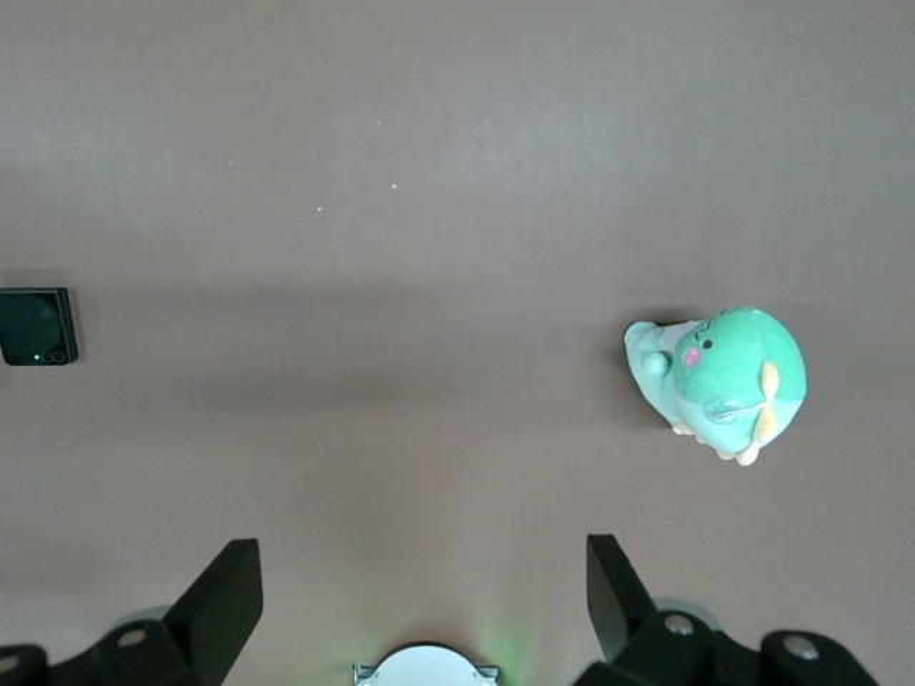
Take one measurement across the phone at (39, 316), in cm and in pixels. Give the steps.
Physical size ≈ 8.4 cm
Edge pixels: (39, 287), (39, 365)
Apparent size = 365 − 287 = 78 px
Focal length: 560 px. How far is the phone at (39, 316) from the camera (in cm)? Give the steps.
Distance = focal length × physical size / apparent size = 560 × 8.4 / 78 = 60.3 cm
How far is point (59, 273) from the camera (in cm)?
58.2
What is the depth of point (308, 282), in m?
0.59
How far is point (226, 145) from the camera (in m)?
0.55
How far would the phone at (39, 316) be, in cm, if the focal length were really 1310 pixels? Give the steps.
Distance = focal length × physical size / apparent size = 1310 × 8.4 / 78 = 141.1 cm
